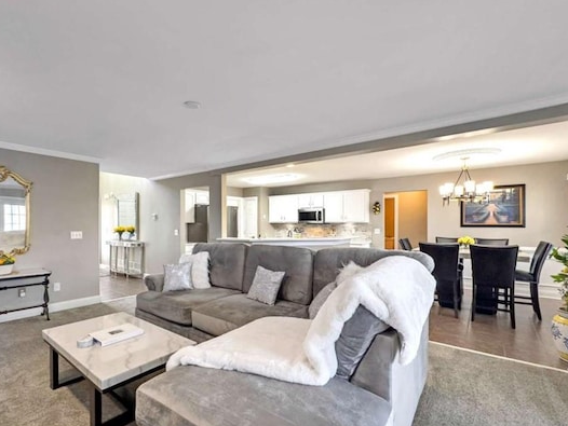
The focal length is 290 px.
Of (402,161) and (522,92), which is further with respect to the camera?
(402,161)

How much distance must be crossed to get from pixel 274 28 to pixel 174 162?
12.4 ft

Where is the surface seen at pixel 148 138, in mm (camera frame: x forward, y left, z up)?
(3682, 1756, 948)

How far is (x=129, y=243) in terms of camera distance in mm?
6924

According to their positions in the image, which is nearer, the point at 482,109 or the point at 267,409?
the point at 267,409

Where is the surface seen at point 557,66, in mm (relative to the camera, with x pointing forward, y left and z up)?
(2237, -1925, 1027)

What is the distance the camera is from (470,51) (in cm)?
201

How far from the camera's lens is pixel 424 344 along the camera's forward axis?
213 cm

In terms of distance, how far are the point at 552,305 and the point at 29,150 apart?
8211 millimetres

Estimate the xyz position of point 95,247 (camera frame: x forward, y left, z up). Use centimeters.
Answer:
(462, 317, -59)

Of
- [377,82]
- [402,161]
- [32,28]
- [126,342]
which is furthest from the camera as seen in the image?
[402,161]

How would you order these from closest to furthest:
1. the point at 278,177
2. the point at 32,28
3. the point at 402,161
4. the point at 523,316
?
the point at 32,28, the point at 523,316, the point at 402,161, the point at 278,177

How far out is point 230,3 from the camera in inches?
60.2

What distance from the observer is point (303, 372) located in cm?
132

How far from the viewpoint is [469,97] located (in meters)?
2.70

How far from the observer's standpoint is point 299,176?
6758mm

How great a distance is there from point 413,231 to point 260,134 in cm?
652

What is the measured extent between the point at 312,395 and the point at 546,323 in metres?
4.25

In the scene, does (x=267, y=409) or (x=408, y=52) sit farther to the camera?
(x=408, y=52)

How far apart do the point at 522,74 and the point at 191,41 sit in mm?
2399

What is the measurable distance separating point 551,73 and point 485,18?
1078 mm

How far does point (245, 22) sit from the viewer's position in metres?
1.66

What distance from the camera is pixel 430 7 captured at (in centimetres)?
161
